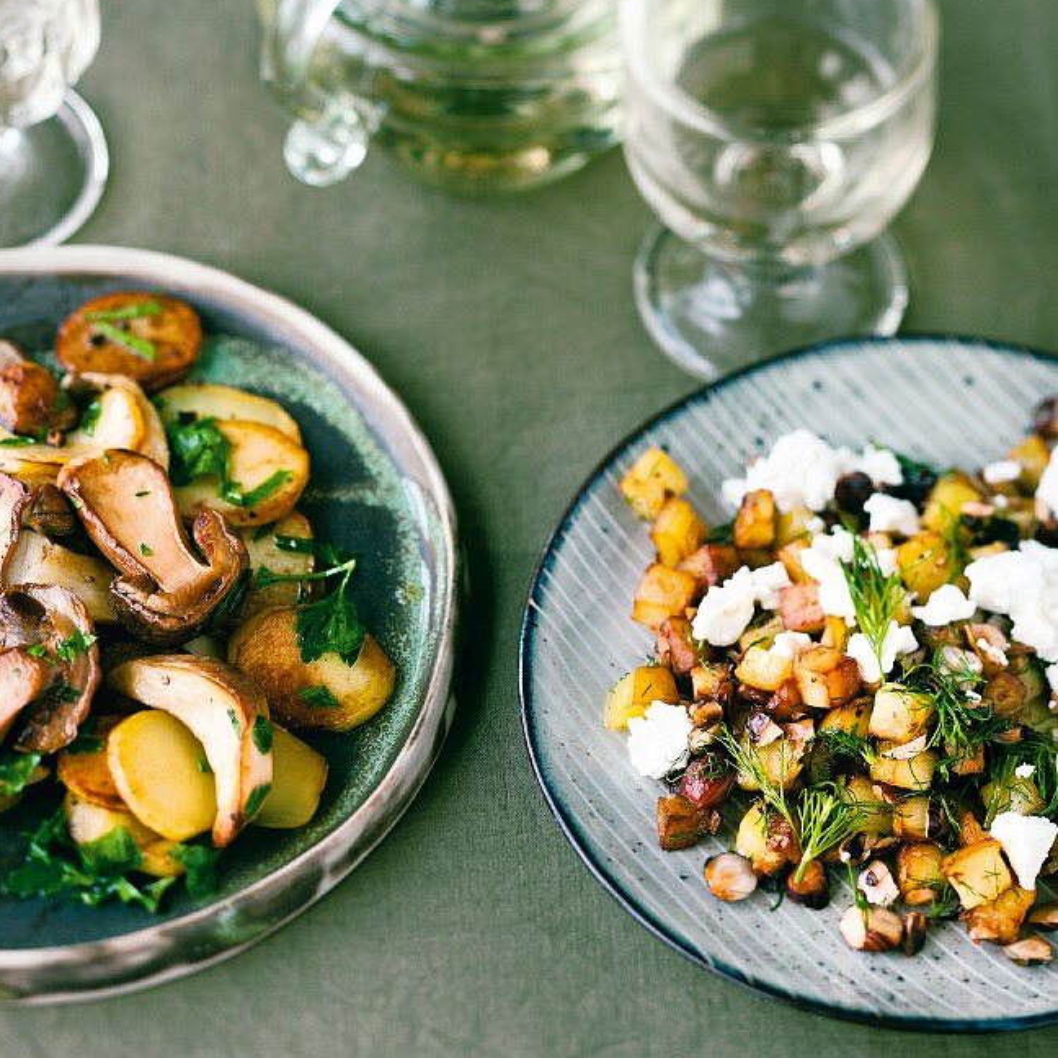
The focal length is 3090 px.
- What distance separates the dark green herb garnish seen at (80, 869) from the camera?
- 28.1 inches
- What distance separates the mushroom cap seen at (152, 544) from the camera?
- 29.1 inches
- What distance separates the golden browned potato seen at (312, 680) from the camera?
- 29.1 inches
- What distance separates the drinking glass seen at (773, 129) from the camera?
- 33.8 inches
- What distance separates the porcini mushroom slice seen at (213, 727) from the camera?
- 28.1 inches
